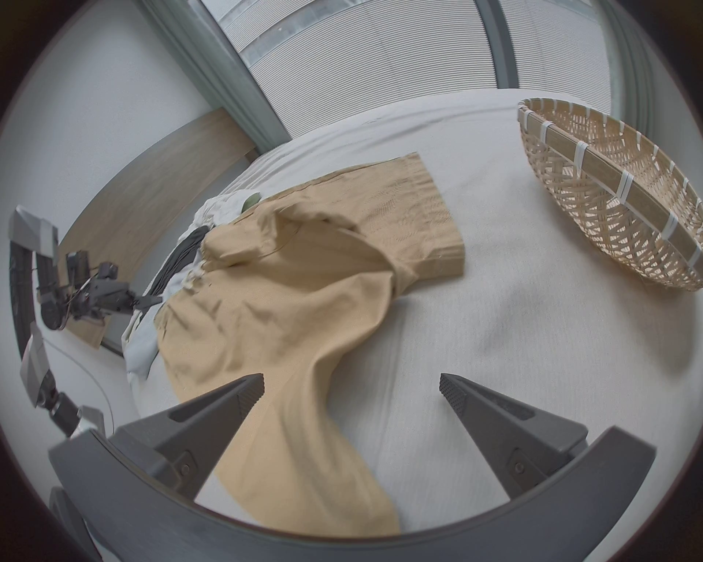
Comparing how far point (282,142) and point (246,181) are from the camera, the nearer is point (246,181).
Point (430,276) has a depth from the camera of 13.5 cm.
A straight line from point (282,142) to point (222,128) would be 41.8 cm long.
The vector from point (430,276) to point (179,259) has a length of 57.2 cm.
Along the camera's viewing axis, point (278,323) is 14.1 cm out.
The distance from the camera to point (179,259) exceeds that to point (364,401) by 28.0 cm.
